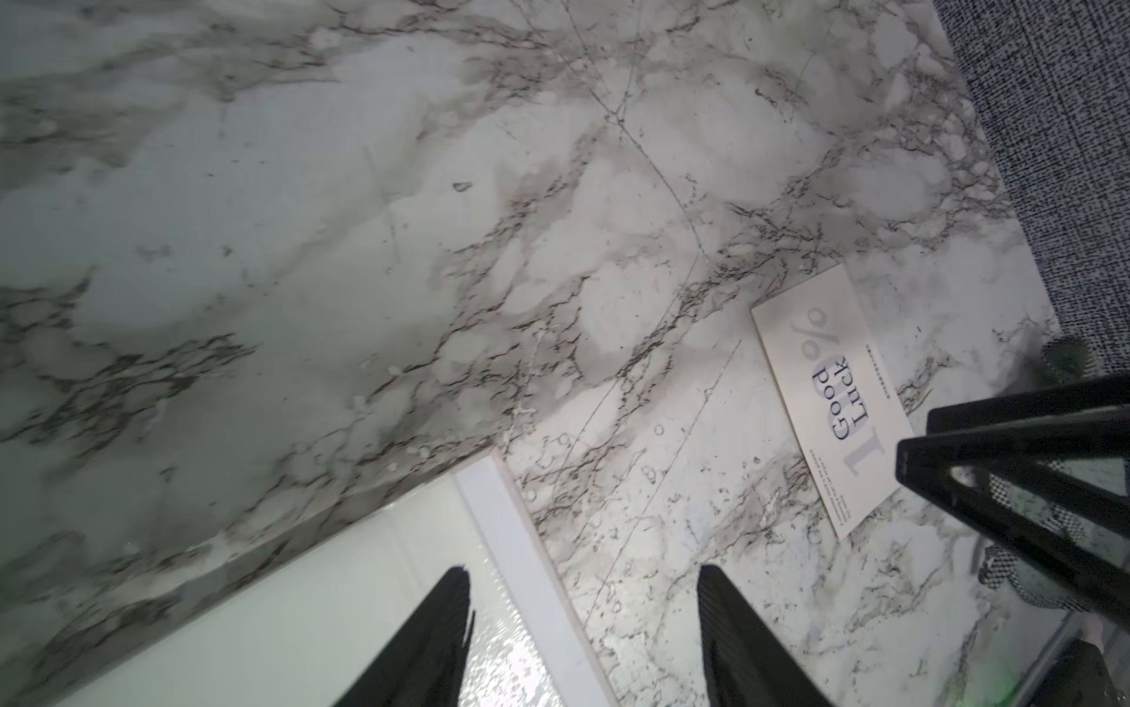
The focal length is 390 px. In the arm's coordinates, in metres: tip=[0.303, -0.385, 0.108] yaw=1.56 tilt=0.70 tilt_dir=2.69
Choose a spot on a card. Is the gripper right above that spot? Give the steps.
Card: pixel (849, 420)
Going straight down, the gripper lands at: (512, 512)
Offset right in the image ≈ 0.210 m
Offset up in the image ≈ 0.038 m
Image right, in the arm's axes = (cos(yaw), sin(yaw)) = (cos(1.56), sin(1.56)) = (0.011, 1.000)
Image up, in the arm's axes = (-sin(yaw), cos(yaw)) = (-1.000, 0.011)
Move = offset right × image right + offset up × image up = 0.210 × (0.011, 1.000) + 0.038 × (-1.000, 0.011) = (-0.036, 0.210) m
New position = tip + move = (0.303, -0.385) + (-0.036, 0.210) = (0.267, -0.175) m
Distance to move = √((-0.036)² + 0.210²) = 0.213 m
Lined up (within 0.02 m)? 0.213 ≥ 0.02, so no
